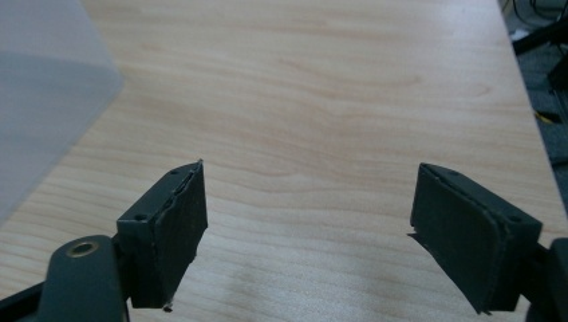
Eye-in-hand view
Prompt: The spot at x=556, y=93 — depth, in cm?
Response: 100.9 cm

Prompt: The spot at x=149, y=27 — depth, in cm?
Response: 25.4 cm

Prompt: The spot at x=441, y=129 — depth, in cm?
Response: 16.6 cm

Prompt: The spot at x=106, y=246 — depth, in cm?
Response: 6.2 cm

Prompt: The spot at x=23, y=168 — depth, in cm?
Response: 15.4 cm

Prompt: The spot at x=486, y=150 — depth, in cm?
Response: 15.5 cm

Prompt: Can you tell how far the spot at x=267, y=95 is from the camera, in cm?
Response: 19.2 cm

